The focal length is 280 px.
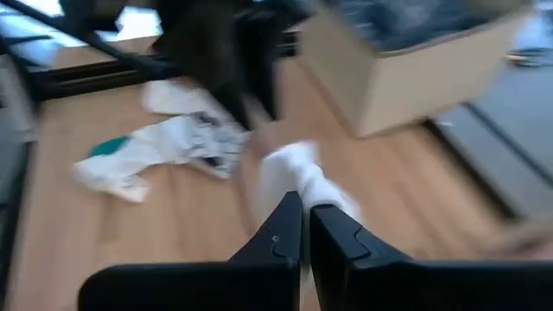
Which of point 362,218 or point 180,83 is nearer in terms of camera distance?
point 362,218

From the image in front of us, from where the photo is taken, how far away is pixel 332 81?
0.564m

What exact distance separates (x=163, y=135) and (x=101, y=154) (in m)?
0.109

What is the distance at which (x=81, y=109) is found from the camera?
1.869 ft

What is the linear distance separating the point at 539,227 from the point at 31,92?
0.963 metres

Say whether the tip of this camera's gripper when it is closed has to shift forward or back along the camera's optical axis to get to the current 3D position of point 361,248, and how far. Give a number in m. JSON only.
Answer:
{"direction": "back", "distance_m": 0.045}

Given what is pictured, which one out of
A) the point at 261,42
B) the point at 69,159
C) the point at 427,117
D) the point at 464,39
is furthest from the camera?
the point at 427,117

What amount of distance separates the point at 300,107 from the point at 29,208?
50.2cm

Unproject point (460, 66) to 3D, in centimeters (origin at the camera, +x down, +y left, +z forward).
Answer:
(-15.0, -29.7, 46.2)

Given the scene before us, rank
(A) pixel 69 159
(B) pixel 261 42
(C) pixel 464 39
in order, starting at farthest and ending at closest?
(A) pixel 69 159
(C) pixel 464 39
(B) pixel 261 42

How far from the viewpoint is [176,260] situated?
40.1 cm

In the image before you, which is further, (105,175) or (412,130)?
(412,130)

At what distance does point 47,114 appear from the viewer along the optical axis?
55.7cm

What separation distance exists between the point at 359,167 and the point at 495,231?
239mm

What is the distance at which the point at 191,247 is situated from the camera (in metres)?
0.414

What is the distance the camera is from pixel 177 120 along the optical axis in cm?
53.3

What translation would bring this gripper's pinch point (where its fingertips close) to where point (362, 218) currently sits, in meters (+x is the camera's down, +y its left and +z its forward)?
(0.082, -0.120, 0.348)

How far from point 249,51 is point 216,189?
0.309 m

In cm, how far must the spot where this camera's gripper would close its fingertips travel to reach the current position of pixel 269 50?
13.6

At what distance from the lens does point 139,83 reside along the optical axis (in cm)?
62.4

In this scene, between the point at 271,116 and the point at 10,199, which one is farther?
the point at 10,199

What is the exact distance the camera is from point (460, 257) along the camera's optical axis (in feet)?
1.394

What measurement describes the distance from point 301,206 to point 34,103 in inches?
27.86

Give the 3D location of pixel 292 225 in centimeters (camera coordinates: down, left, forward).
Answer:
(1.9, -0.3, 7.5)

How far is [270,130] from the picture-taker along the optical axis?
56.1cm

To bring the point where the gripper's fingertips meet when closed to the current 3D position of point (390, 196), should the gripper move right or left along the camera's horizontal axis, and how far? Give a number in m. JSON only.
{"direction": "right", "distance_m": 0.175}

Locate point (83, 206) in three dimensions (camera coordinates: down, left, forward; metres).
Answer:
(0.080, 0.317, 0.441)
